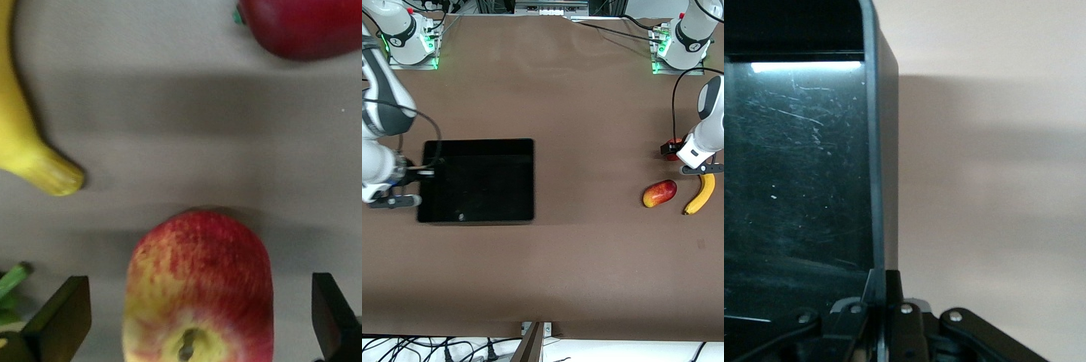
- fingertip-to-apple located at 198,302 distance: 23 mm.
